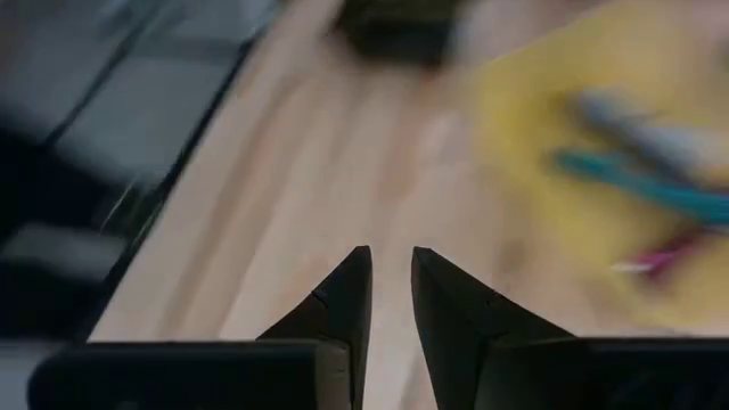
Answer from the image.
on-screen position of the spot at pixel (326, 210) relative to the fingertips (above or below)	above
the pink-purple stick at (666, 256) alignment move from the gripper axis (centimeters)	22.6 right and 8.3 down
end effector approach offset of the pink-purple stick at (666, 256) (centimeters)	15.8
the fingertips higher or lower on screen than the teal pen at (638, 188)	lower
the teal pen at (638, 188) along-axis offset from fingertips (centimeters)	20.1
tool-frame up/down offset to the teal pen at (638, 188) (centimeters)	4.1 down
